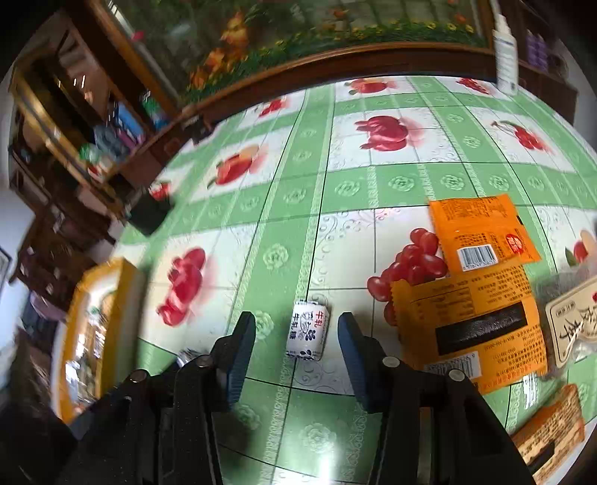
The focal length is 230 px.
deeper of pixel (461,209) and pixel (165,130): pixel (165,130)
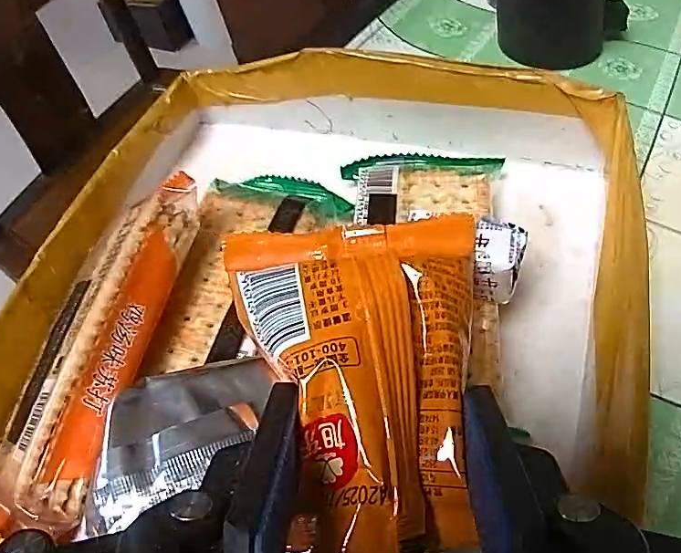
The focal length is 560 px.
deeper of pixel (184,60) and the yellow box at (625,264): pixel (184,60)
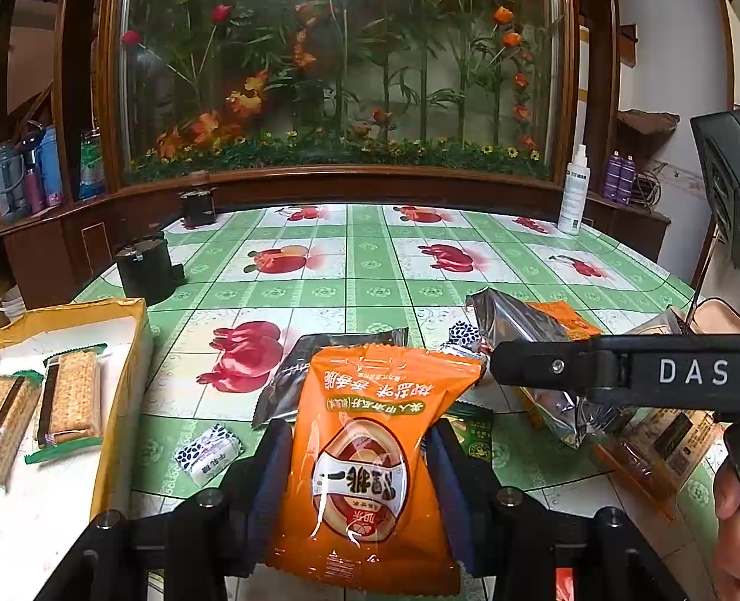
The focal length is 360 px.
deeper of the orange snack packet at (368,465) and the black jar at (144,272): black jar
